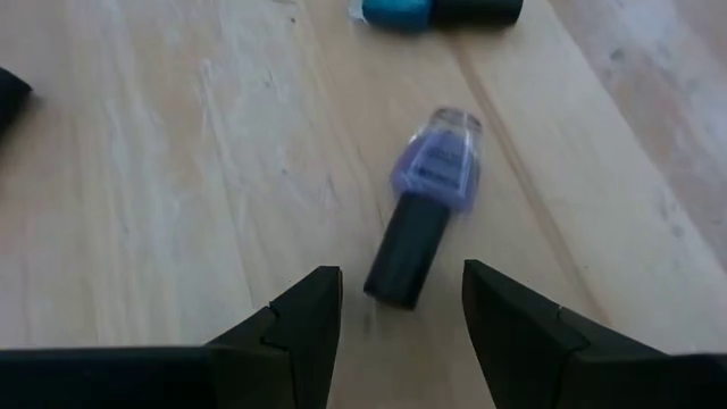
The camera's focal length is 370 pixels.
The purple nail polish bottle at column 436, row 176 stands 1.7 cm high.
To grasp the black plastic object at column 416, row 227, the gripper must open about 1.6 cm.
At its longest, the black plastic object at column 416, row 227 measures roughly 3.2 cm.
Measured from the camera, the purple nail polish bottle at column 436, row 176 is 10.9 cm away.
